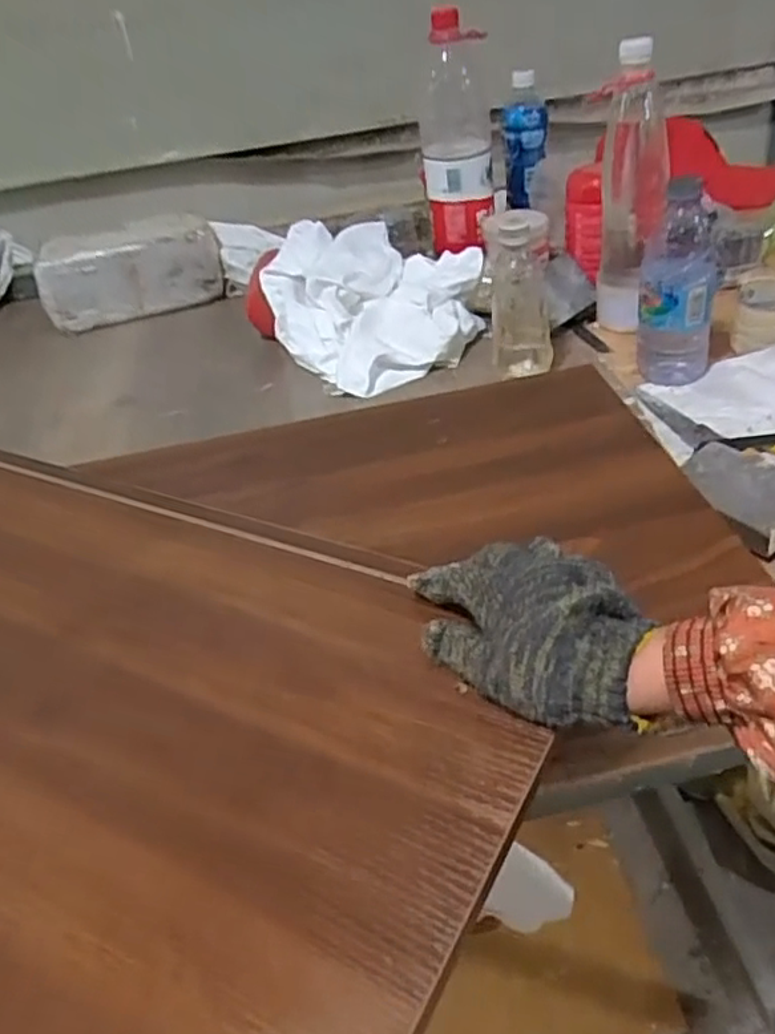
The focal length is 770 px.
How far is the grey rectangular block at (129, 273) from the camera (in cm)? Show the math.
Endpoints: (37, 291), (220, 249)
Real span ≈ 24.9 cm
Span in the image = √((220 − 37)² + (291 − 249)²) = 188 px
Distance from the camera = focal length × real span / span in the image = 770 × 24.9 / 188 = 102.0 cm
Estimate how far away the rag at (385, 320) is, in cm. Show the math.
Endpoints: (260, 276), (480, 276)
Real span ≈ 25.7 cm
Span in the image = 480 − 260 = 220 px
Distance from the camera = focal length × real span / span in the image = 770 × 25.7 / 220 = 90.0 cm
